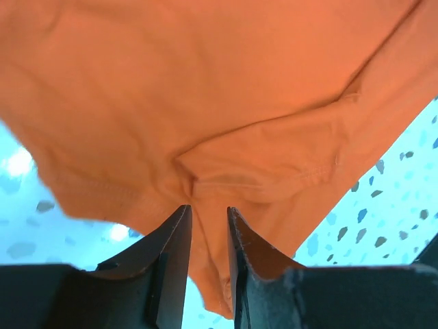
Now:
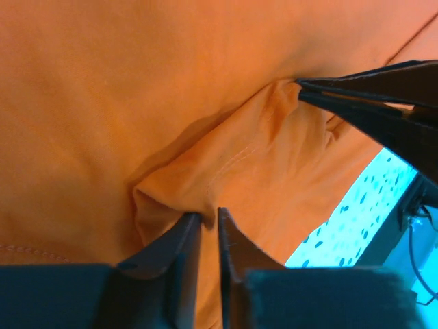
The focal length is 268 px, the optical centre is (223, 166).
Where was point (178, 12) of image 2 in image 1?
[171, 29]
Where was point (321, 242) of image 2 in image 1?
[378, 191]
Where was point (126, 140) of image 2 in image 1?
[157, 120]
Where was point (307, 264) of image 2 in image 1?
[366, 214]
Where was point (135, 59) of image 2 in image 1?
[150, 69]
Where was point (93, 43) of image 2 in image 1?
[123, 67]
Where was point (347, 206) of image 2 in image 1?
[410, 152]
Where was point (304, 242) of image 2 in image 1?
[353, 190]
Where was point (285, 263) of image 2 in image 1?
[331, 210]
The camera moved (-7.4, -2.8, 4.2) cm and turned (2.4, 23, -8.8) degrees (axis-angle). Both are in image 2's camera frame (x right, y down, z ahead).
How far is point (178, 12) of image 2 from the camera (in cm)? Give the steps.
Same point in image 1: (171, 29)
Lens distortion: small
Corrected for the turn = (171, 29) rotated by (-2.4, -23, 8.8) degrees = (72, 6)
Parallax in x = 72 - 178 = -106 px
Pixels from centre = 72 - 223 = -151 px
Depth = (focal length × move right - pixels from centre × move ahead) / parallax = (268 × (-7.4) - (-151) × 4.2) / (-106) = (-1983.2 - (-634.2)) / (-106) = -1349 / (-106) = 12.7 cm
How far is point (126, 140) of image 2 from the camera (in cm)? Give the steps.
Same point in image 1: (157, 120)
Lens distortion: small
Corrected for the turn = (157, 120) rotated by (-2.4, -23, 8.8) degrees = (33, 103)
Parallax in x = 33 - 126 = -93 px
Pixels from centre = 33 - 223 = -190 px
Depth = (focal length × move right - pixels from centre × move ahead) / parallax = (268 × (-7.4) - (-190) × 4.2) / (-93) = (-1983.2 - (-798)) / (-93) = -1185.2 / (-93) = 12.7 cm
